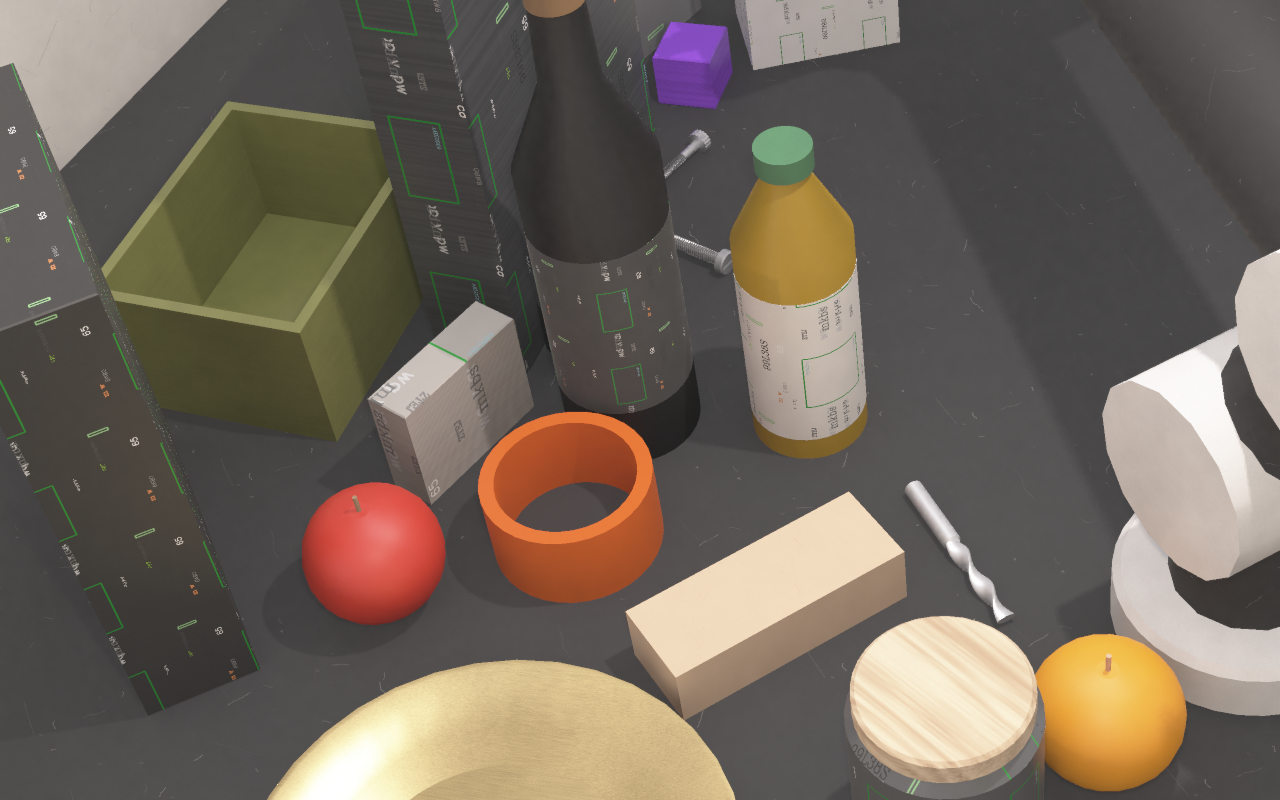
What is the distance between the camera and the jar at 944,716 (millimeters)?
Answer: 889 millimeters
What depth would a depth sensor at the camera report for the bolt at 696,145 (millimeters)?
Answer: 1325 millimeters
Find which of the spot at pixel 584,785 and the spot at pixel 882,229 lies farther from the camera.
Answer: the spot at pixel 882,229
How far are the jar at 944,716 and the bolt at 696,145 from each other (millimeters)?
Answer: 535 millimeters
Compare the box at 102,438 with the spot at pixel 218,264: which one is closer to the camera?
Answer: the box at 102,438
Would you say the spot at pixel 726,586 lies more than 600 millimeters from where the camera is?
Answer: yes
